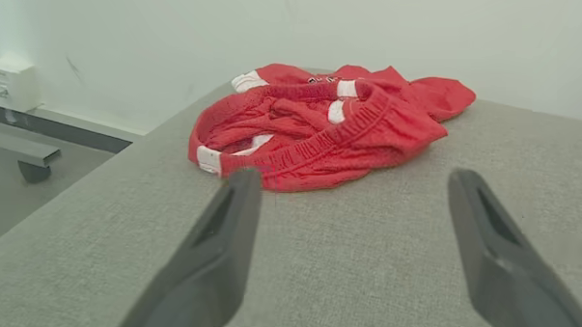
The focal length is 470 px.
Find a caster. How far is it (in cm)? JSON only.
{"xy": [35, 172], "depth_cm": 87.7}
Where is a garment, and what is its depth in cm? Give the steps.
Location: (322, 126)
Opposite edges: (194, 126), (446, 132)
Size in pixels = sqrt((446 - 194)^2 + (132 - 126)^2) = 252 px
Real size ≈ 20.0 cm
Depth = focal length * real size / size in pixels = 470 * 20.0 / 252 = 37.3 cm
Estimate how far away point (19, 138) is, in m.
0.89
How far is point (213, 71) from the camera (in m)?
0.83
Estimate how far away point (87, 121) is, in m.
0.97
